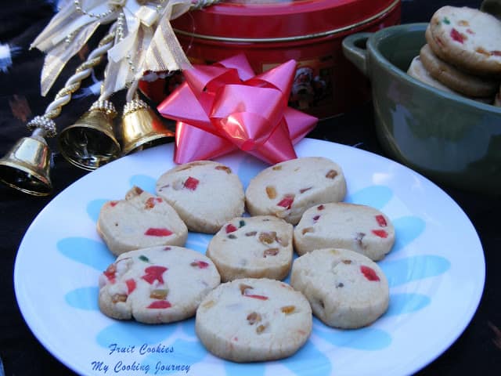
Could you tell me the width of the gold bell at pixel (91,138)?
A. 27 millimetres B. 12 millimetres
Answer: A. 27 millimetres
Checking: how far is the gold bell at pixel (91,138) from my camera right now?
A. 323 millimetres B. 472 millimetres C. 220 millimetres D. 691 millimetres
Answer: B. 472 millimetres
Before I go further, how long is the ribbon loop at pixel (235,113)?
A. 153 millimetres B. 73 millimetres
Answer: B. 73 millimetres
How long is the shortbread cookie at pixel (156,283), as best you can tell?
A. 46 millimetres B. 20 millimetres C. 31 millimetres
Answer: A. 46 millimetres
